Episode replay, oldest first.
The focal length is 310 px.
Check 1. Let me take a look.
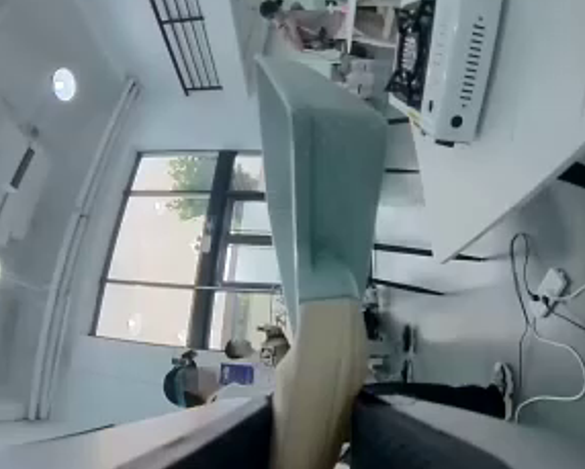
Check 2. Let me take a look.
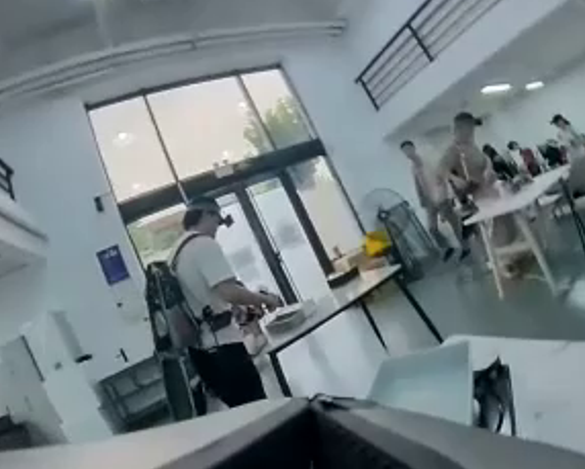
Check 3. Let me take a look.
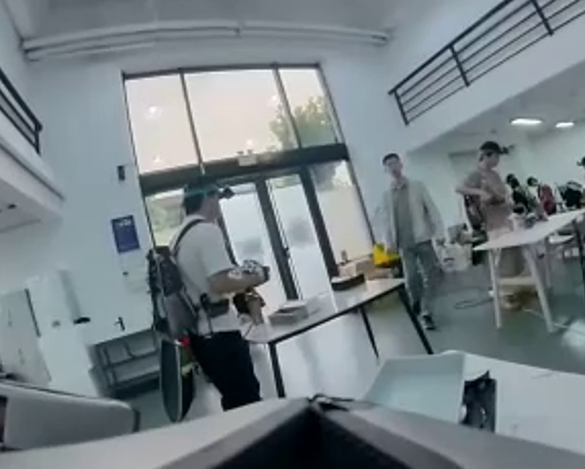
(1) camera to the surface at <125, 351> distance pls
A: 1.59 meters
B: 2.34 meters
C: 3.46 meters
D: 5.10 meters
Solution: C: 3.46 meters
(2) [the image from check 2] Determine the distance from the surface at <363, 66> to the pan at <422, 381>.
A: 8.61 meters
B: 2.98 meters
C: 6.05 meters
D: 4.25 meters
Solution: C: 6.05 meters
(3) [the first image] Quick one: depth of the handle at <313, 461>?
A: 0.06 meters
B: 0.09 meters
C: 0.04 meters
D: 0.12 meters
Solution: B: 0.09 meters
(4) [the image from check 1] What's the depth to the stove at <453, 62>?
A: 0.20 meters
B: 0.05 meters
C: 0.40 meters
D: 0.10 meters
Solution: C: 0.40 meters
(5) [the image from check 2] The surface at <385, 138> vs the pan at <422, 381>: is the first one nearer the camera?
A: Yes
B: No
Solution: B: No
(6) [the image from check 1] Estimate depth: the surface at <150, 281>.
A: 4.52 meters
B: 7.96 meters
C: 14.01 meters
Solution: A: 4.52 meters
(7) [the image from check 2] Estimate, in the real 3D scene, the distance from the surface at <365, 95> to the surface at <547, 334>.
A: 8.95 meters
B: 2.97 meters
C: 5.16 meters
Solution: C: 5.16 meters
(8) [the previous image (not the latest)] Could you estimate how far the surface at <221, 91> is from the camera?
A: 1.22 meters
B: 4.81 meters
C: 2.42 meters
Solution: B: 4.81 meters
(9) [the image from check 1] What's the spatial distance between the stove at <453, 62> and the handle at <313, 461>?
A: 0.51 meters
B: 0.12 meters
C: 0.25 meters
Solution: A: 0.51 meters
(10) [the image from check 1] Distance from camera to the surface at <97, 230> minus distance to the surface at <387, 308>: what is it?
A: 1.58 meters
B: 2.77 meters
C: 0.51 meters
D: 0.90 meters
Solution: A: 1.58 meters
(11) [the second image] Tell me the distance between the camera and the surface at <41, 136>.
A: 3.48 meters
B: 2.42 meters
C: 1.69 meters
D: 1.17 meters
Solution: A: 3.48 meters
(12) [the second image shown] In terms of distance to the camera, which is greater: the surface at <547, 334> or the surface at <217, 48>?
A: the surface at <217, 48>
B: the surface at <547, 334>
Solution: A: the surface at <217, 48>
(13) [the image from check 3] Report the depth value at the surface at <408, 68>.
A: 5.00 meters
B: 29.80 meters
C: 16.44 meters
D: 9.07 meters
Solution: A: 5.00 meters
